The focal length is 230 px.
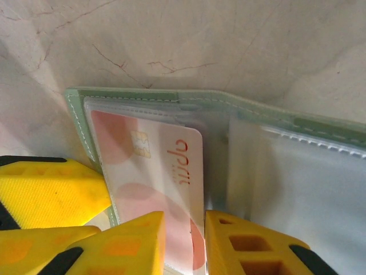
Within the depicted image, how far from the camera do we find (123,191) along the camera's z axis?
11.3 centimetres

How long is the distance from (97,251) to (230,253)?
0.037 meters

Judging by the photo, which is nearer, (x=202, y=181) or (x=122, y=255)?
(x=122, y=255)

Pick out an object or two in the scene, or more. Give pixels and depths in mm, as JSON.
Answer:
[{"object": "pink-and-white credit card", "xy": [165, 172], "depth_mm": 91}]

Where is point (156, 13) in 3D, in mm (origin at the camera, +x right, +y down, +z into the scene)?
(-8, -43, 77)

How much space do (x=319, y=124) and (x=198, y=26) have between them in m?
0.049

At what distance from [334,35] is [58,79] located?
0.387 ft

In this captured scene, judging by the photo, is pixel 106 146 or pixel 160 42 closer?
pixel 160 42

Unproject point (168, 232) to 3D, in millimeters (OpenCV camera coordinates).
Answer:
(-6, 45, 108)

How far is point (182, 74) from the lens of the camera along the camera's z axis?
0.082 metres

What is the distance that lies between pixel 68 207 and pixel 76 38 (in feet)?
0.290

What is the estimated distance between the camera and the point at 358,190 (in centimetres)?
6.7

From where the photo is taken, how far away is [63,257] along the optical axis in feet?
0.196

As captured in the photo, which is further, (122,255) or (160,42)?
(160,42)

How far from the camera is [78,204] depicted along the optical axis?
0.125m

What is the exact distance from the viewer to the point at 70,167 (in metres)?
0.130

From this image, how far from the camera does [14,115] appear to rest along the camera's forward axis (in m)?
0.151

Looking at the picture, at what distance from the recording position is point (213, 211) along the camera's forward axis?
8.7cm
